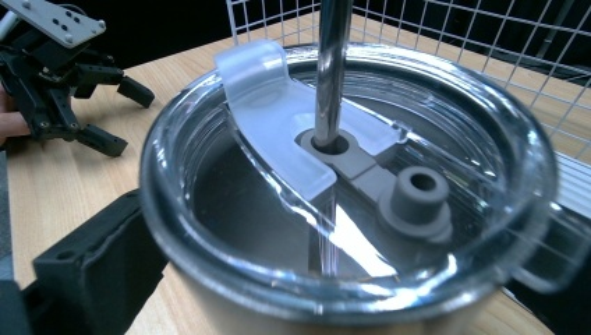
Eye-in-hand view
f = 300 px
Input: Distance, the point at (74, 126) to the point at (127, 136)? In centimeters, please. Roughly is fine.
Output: Around 6cm
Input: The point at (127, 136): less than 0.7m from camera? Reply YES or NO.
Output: YES
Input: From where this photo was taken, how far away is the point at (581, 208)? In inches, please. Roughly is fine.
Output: Around 9in
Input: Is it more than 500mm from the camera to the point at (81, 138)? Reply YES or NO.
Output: NO
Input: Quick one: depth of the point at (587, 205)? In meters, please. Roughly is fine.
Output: Around 0.23m
